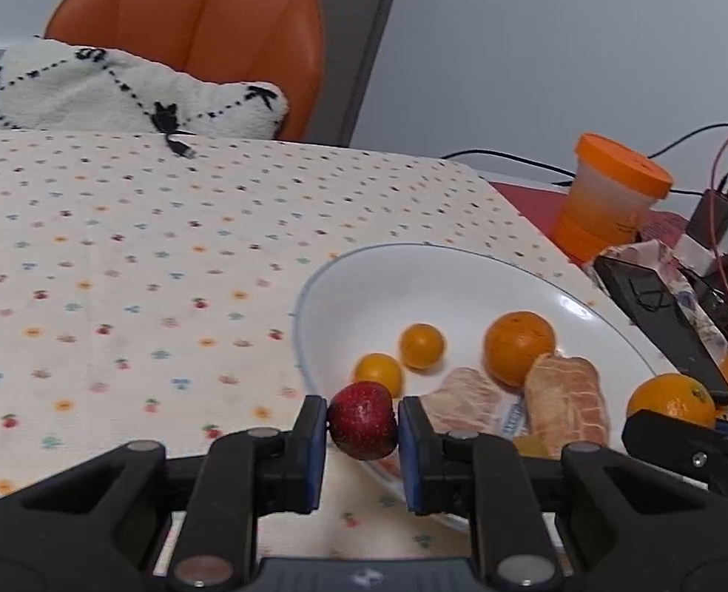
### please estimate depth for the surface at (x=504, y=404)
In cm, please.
28.4

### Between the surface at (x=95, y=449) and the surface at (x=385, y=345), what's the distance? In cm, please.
15.6

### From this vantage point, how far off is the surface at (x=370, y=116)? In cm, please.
177.7

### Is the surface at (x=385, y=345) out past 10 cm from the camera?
Yes.

